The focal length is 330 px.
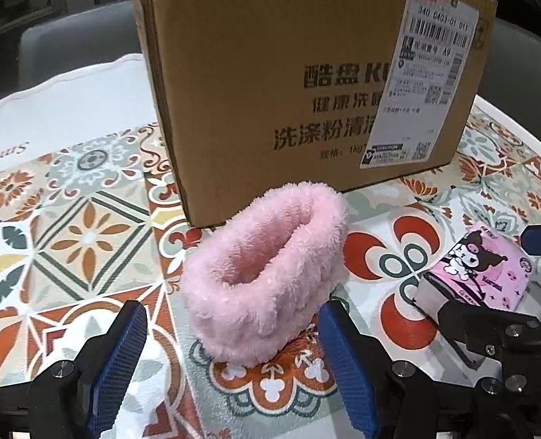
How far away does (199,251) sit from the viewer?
123mm

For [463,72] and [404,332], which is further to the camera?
[463,72]

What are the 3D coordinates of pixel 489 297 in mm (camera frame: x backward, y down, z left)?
(-131, 37, -110)

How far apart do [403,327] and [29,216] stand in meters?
0.27

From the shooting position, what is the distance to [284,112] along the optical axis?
155mm

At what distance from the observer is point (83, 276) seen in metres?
0.17

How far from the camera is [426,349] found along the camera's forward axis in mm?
143

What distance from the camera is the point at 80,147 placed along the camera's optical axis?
0.881 ft

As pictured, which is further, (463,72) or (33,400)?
(463,72)

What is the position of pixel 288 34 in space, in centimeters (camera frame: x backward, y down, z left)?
(-12.6, -8.1, -1.0)

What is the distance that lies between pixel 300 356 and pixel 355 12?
164mm

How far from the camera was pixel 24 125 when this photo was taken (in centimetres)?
31.8

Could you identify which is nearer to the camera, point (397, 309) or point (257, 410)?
point (257, 410)

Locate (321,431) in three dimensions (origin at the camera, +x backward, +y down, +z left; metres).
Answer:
(-0.117, 0.090, -0.024)

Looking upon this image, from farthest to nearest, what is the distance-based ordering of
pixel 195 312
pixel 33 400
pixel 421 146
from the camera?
pixel 421 146
pixel 195 312
pixel 33 400

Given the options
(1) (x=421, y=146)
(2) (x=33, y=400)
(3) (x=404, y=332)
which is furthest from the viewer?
(1) (x=421, y=146)

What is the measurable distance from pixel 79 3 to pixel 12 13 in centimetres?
232.9

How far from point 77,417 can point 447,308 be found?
14.0 centimetres

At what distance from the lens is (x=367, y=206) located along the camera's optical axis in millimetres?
215

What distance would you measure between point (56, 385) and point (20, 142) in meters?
0.35

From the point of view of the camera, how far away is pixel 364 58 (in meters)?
0.15

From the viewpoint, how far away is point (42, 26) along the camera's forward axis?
0.42 metres

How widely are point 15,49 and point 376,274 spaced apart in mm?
3498
